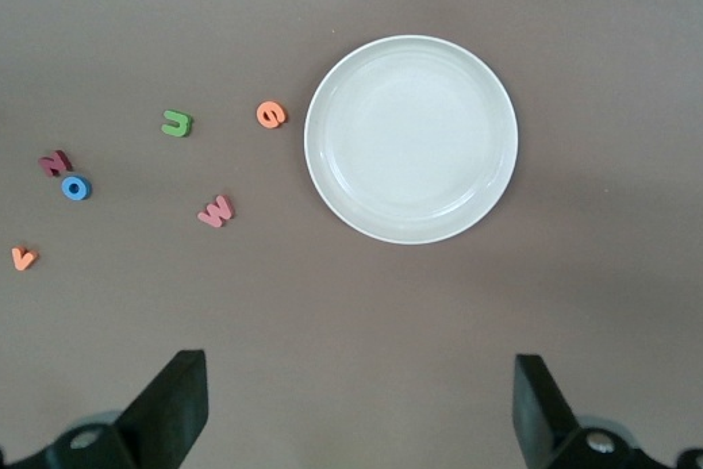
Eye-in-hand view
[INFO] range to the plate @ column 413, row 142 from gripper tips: 35.6 centimeters
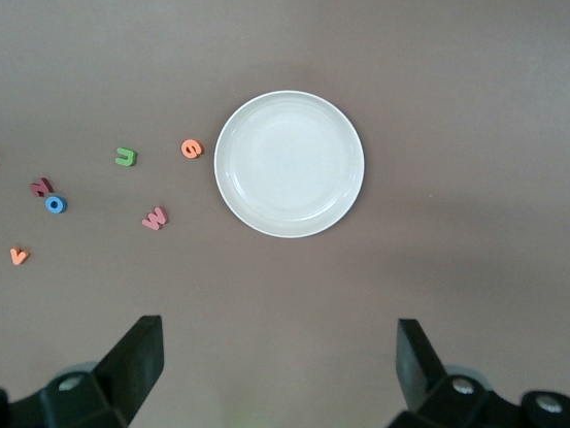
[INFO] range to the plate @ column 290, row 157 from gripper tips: 39.3 centimeters
